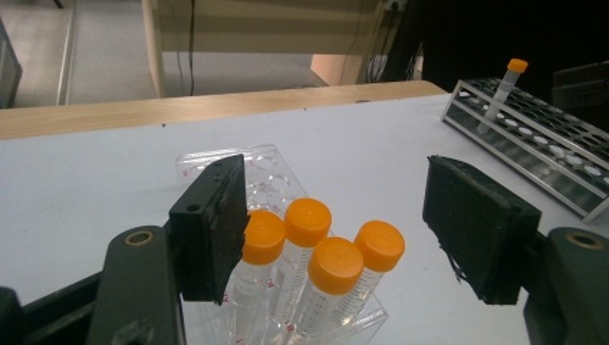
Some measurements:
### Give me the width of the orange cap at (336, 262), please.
20 mm

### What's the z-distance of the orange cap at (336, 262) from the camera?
121 mm

